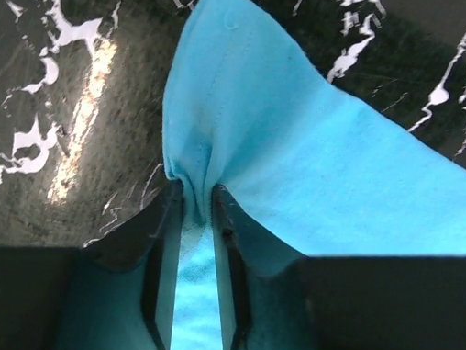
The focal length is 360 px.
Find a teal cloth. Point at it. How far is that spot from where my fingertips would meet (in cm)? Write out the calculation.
Where the fingertips would meet: at (195, 192), depth: about 14.9 cm
Teal cloth: at (328, 174), depth: about 14.6 cm
Forward = object depth - fingertip depth = 14.6 - 14.9 = -0.3 cm
Right of the fingertips: about 5.4 cm
Down from the fingertips: about -0.8 cm
Distance = sqrt(forward^2 + right^2 + down^2) = sqrt((-0.3)^2 + 5.4^2 + (-0.8)^2) = 5.5 cm
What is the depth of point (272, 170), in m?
0.14
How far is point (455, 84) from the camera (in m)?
0.14
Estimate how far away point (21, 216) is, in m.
0.16
